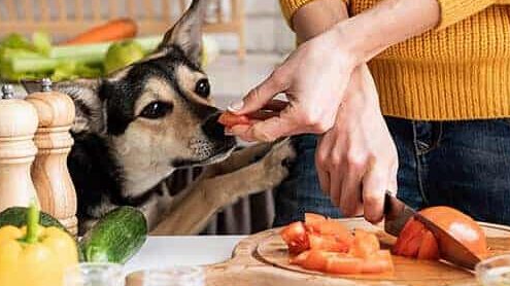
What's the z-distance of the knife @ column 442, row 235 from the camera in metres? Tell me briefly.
Approximately 1.88 meters.

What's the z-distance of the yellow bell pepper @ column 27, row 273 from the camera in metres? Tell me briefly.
Approximately 1.73 meters.

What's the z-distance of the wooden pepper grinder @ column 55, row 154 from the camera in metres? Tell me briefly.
Approximately 1.98 meters.

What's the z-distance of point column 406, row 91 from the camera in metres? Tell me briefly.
Approximately 2.25 meters.

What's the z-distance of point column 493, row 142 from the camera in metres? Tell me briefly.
Approximately 2.25 meters.

